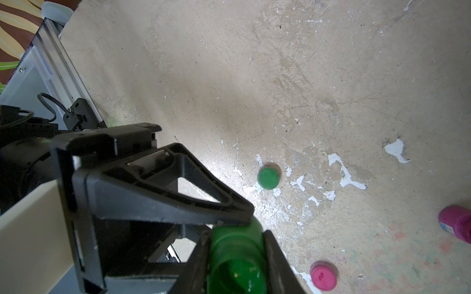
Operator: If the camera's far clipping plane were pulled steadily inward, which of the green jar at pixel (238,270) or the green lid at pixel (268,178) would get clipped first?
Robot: the green lid
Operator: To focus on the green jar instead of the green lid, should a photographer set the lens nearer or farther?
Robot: nearer
